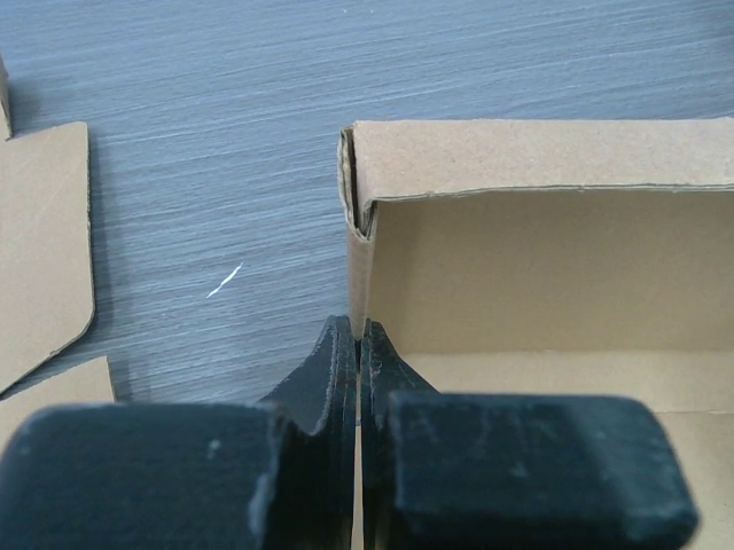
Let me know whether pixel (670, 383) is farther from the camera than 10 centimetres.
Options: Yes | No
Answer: Yes
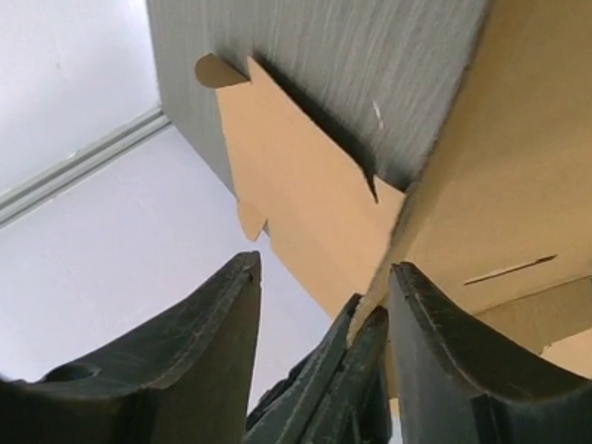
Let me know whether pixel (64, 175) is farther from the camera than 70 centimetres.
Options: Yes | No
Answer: Yes
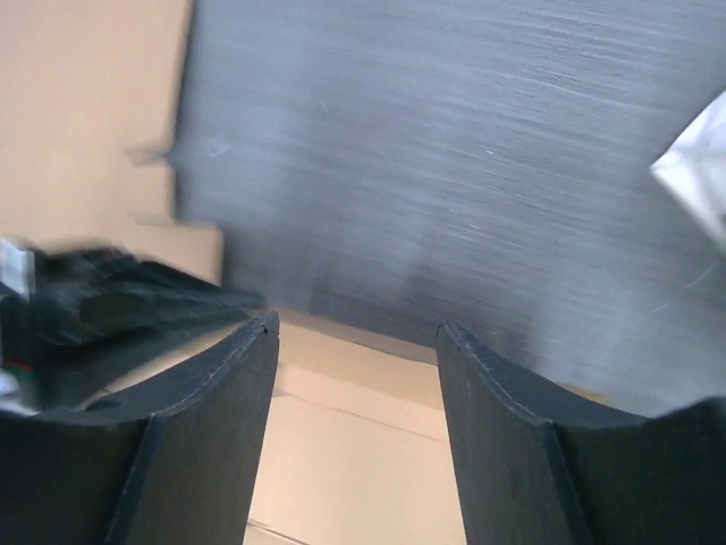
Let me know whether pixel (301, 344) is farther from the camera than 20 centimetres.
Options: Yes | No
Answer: Yes
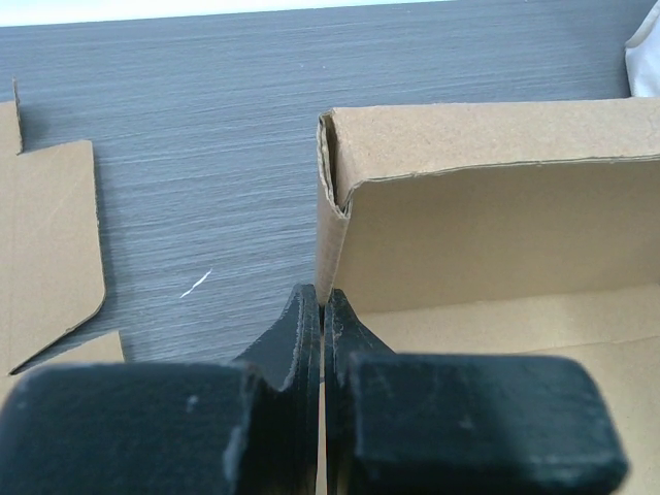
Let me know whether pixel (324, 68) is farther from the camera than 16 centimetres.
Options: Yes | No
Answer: Yes
